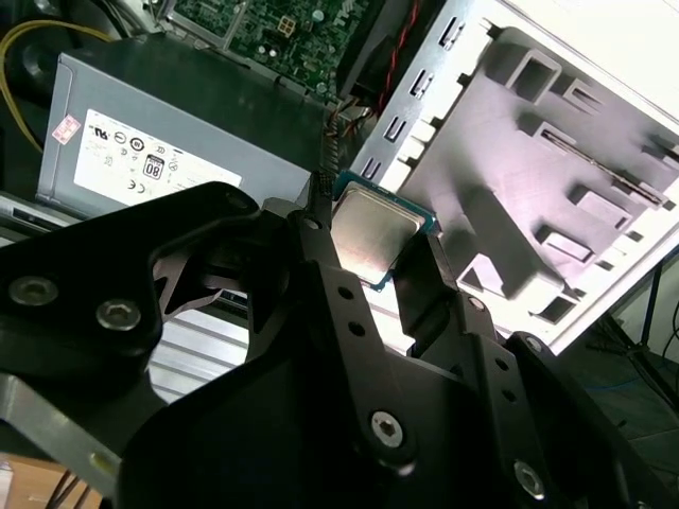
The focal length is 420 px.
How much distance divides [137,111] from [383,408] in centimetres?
19.0

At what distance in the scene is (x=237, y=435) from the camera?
6.1 centimetres

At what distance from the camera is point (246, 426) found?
0.206ft

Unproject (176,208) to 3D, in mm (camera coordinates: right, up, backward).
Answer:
(-37, 10, -96)

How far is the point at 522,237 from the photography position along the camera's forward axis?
311 mm

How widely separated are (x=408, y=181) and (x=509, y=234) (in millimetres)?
104

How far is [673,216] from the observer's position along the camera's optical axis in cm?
40.9

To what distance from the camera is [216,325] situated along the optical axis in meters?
0.48

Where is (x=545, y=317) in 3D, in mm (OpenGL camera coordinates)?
(210, -67, -423)

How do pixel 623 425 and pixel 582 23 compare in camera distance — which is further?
pixel 623 425

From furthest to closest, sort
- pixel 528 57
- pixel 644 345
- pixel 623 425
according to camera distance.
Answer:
1. pixel 623 425
2. pixel 644 345
3. pixel 528 57

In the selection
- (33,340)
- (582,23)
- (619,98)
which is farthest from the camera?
(619,98)

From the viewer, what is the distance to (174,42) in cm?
28.3

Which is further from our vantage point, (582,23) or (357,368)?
(582,23)

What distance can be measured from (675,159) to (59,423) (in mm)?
440

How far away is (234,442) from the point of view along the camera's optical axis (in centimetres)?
6.0

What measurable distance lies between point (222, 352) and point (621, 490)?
46.5 cm

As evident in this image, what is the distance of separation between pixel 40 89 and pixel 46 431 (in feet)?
1.21

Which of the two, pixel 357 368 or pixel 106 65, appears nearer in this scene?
pixel 357 368

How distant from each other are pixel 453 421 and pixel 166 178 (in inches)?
7.43

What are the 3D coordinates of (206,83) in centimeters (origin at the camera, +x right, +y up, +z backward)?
(-7.9, 10.0, -24.9)

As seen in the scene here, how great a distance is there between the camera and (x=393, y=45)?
18.4 cm

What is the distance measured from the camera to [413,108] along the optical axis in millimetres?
183
